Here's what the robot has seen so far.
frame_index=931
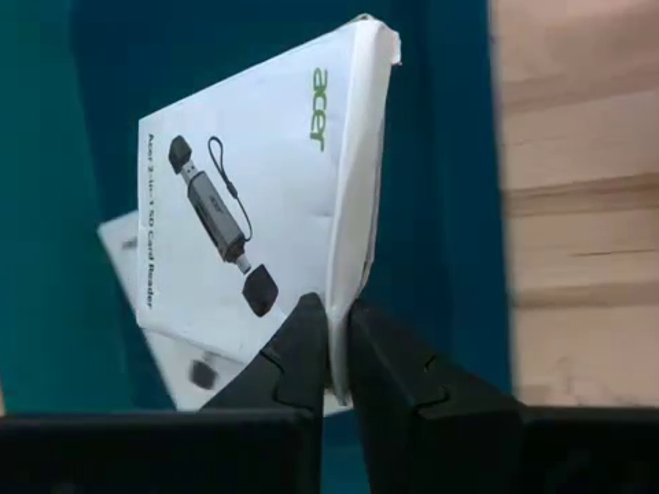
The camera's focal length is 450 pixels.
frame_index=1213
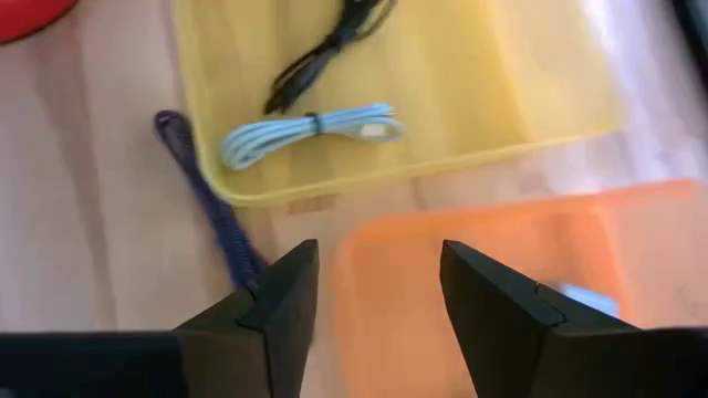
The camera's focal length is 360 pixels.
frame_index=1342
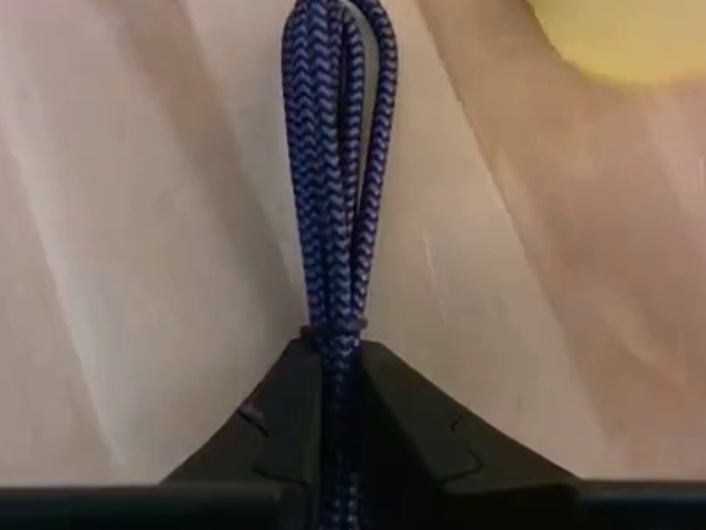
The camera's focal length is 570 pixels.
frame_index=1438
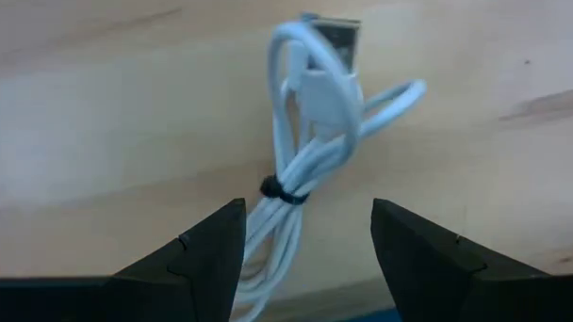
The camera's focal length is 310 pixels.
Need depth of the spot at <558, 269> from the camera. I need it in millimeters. About 188 mm.
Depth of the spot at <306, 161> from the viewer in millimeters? About 125 mm.
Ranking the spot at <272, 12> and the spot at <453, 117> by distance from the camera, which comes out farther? The spot at <453, 117>.
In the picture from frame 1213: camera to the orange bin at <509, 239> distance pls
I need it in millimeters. About 267 mm.
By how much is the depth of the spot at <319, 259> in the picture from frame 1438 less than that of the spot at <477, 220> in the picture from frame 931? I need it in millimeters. 28 mm.
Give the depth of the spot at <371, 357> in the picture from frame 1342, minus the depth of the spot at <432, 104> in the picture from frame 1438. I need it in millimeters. -40 mm.
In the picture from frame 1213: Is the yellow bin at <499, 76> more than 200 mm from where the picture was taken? Yes.
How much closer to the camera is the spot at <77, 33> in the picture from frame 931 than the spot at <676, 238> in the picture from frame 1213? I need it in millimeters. 111 mm.
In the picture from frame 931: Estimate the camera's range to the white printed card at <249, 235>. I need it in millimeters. About 127 mm.
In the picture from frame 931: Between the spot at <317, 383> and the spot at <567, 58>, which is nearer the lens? The spot at <317, 383>.
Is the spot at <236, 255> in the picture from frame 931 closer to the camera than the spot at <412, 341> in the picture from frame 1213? Yes.
